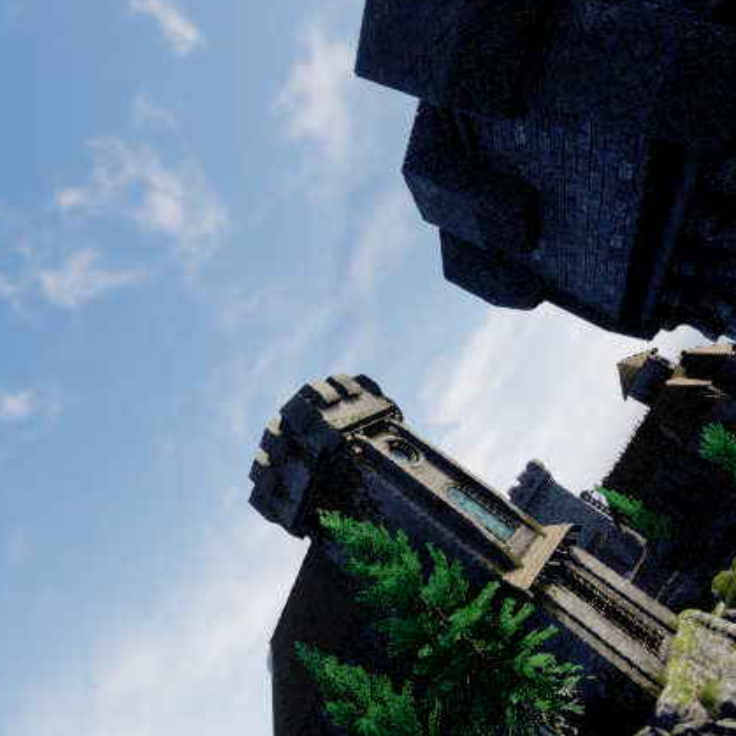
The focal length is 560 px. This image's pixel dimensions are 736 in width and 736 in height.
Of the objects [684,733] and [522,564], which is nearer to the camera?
[684,733]

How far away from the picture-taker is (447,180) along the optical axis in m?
7.32

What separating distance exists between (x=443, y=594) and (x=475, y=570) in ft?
20.1

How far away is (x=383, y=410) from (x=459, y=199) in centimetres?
2671

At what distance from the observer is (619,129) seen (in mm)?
5054

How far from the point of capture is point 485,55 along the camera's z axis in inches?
198

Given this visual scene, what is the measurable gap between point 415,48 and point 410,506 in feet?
81.4

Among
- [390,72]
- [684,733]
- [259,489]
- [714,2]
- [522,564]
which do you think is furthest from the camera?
[259,489]

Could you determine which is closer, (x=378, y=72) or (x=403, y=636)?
(x=378, y=72)

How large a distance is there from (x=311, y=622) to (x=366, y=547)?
14758 mm

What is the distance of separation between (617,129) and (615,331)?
188 inches

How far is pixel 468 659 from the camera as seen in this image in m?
20.9

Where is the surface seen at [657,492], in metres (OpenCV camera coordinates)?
(30.14, 12.51, 61.70)

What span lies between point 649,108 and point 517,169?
2212mm

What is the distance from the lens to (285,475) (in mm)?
31620

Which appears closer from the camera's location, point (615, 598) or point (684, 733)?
point (684, 733)

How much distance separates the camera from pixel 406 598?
21.2 metres

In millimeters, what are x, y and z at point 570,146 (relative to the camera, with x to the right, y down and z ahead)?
(2115, -2334, 5725)

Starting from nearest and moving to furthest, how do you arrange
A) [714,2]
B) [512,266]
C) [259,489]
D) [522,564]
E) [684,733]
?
[714,2]
[512,266]
[684,733]
[522,564]
[259,489]

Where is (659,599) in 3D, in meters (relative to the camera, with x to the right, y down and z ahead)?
(26.38, 20.55, 54.89)

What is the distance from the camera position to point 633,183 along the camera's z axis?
567 centimetres

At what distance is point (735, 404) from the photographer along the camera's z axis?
5355cm

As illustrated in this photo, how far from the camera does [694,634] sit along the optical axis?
26373mm
